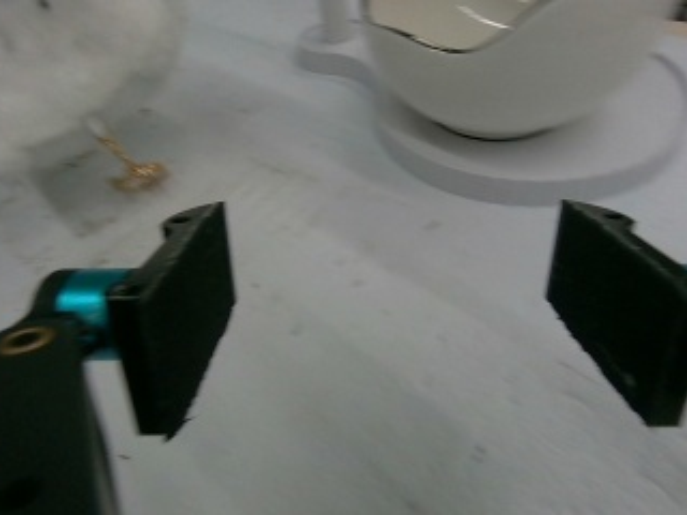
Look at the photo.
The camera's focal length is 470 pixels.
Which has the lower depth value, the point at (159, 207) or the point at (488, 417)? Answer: the point at (488, 417)
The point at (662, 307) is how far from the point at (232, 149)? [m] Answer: 0.242 meters
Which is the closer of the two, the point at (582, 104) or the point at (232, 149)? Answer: the point at (582, 104)
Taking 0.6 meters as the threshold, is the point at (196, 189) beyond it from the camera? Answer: no
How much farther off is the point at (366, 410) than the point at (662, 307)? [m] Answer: 0.081 meters
